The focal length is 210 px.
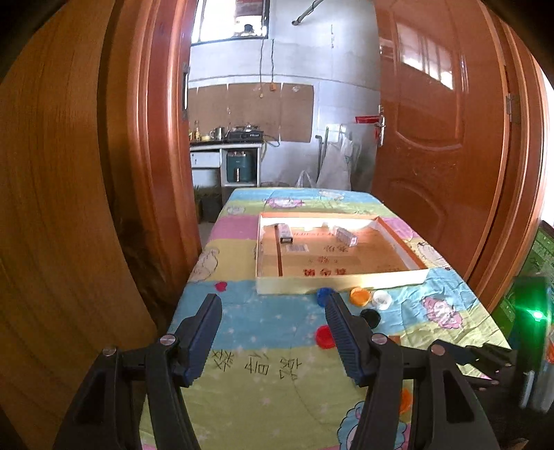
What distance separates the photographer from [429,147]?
0.64 m

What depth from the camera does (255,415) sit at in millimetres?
151

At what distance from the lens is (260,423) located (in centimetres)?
14.5

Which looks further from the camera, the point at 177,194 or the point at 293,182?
the point at 293,182

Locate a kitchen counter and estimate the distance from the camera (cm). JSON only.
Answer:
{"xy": [225, 142], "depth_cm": 160.9}

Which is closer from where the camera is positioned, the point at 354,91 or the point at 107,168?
the point at 107,168

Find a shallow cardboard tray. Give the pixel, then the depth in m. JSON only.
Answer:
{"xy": [341, 278], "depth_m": 0.295}

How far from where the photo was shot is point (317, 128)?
2003 mm

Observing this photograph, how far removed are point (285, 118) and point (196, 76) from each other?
1.11m

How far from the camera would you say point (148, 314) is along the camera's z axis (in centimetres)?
21.8

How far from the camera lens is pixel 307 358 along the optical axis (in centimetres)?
21.3

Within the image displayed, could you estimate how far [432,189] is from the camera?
2.197ft

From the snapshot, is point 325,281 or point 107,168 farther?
point 325,281

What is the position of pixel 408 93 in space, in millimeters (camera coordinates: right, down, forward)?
(632, -705, 672)

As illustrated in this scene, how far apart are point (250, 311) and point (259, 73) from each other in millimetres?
2324

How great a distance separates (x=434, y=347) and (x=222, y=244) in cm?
39.4

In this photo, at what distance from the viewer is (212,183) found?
2.02 m

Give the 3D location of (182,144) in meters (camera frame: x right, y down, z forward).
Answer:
(-0.142, -0.151, 0.280)

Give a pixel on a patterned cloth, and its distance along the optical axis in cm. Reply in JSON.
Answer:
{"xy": [249, 311], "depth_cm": 27.3}

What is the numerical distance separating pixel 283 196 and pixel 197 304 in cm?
50.0
